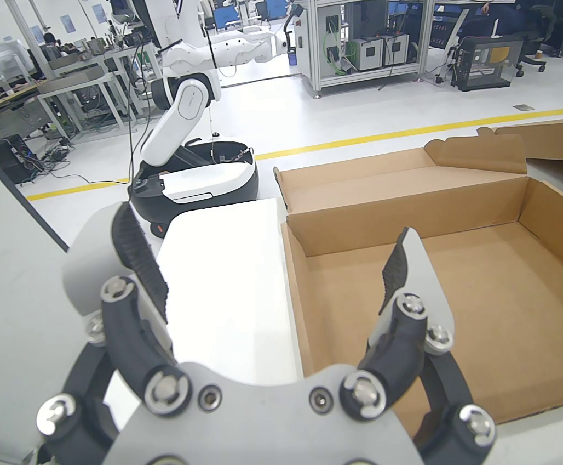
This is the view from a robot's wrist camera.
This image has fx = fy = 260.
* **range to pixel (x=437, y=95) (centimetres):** 243
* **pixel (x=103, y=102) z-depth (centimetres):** 313
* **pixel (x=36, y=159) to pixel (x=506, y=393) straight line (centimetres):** 371
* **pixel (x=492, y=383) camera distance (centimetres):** 23
